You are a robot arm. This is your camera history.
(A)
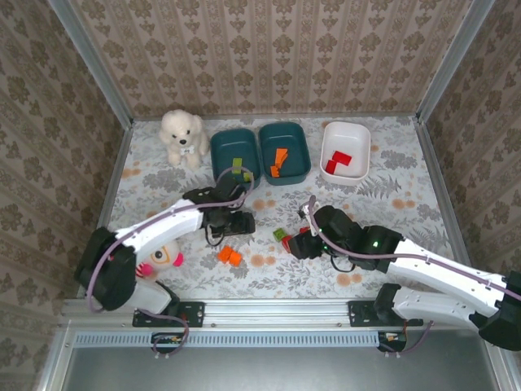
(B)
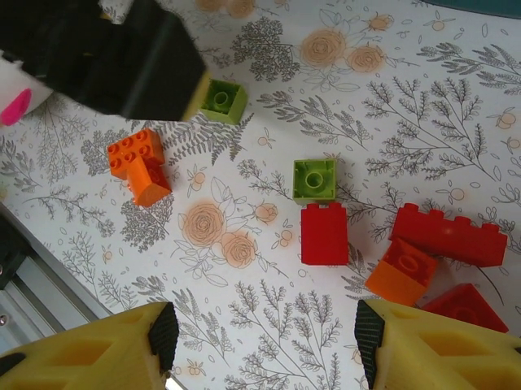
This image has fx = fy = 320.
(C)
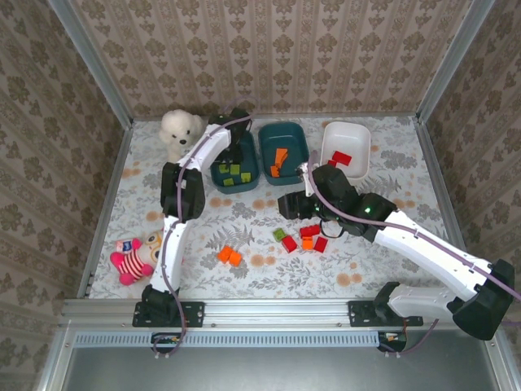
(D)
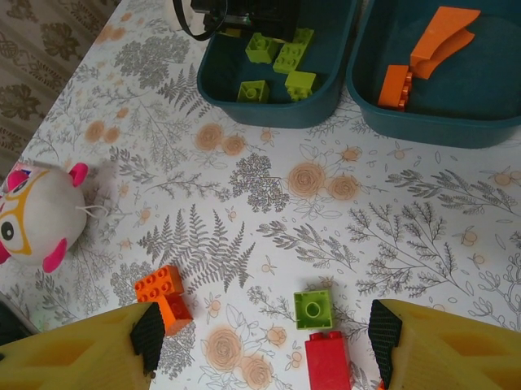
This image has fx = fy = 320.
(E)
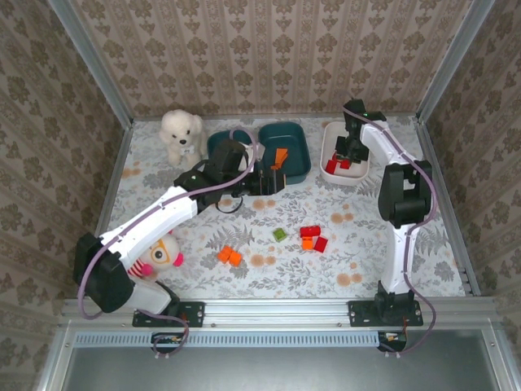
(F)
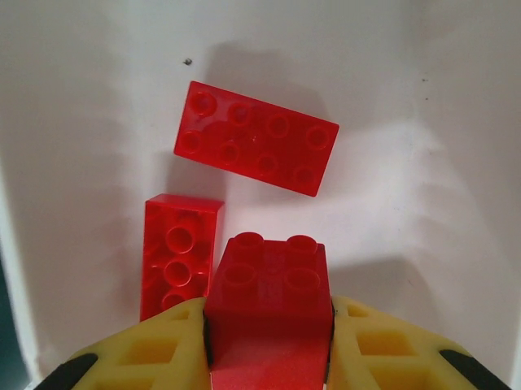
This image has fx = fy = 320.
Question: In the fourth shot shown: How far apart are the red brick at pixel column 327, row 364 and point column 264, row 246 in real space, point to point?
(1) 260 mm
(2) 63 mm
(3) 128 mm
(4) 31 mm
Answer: 3

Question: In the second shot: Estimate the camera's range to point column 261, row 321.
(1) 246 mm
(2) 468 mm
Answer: 1

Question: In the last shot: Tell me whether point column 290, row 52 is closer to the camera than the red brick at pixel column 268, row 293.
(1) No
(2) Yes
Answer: 1

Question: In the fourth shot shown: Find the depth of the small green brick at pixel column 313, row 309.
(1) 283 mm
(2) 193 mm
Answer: 1

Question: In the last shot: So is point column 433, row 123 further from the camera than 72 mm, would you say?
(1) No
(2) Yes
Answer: 2

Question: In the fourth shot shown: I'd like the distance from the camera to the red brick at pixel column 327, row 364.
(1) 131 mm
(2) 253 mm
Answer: 2

